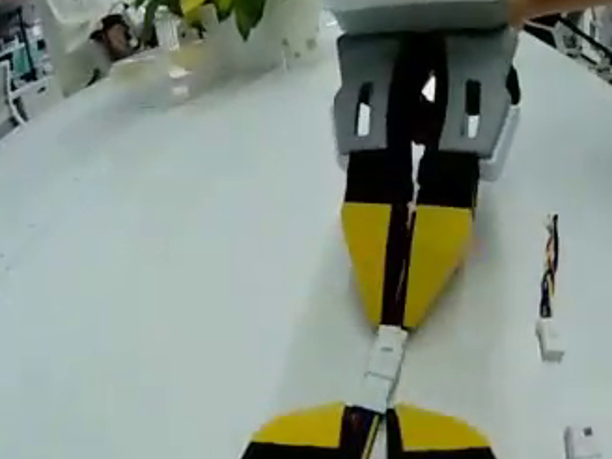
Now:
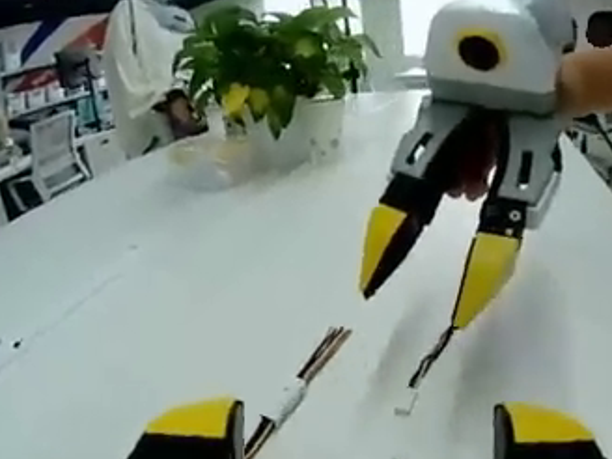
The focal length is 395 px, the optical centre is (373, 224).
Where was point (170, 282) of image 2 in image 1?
[131, 213]
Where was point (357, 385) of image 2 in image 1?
[462, 327]
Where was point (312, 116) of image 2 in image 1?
[284, 14]
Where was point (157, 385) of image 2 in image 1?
[137, 371]
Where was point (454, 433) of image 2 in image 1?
out of view
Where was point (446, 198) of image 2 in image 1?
hidden
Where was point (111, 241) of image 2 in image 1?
[50, 177]
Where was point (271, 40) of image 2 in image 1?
out of view
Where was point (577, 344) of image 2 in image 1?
out of view
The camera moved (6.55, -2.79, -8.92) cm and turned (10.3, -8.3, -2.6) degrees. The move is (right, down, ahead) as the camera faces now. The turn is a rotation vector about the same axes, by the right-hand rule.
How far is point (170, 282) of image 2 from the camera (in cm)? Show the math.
In image 1: (131, 213)
Lens distortion: too large to triangulate
Depth by eye: about 36.0 cm
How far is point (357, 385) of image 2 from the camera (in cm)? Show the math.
In image 1: (462, 327)
Lens distortion: too large to triangulate
Depth by eye: about 22.8 cm
